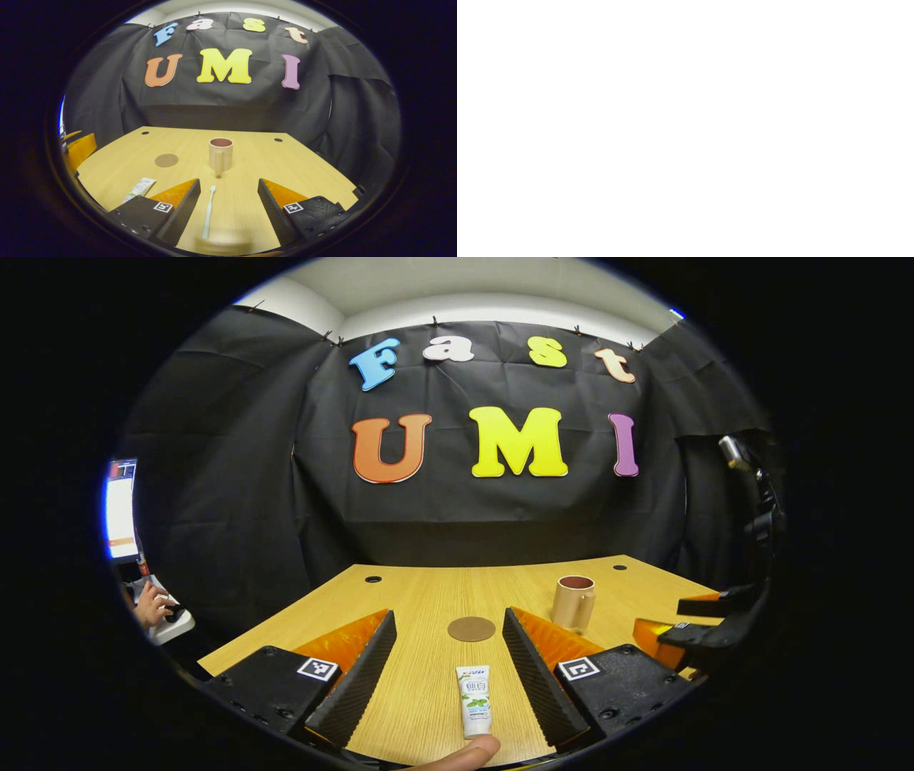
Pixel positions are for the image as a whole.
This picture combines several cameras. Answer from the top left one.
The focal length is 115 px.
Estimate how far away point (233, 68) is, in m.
0.65
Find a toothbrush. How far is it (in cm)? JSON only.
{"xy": [208, 212], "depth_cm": 18.3}
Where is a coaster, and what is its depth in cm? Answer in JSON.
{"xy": [165, 160], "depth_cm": 36.3}
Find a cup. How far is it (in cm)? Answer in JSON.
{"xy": [220, 153], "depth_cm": 29.4}
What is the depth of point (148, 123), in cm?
74.8
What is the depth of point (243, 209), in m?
0.20
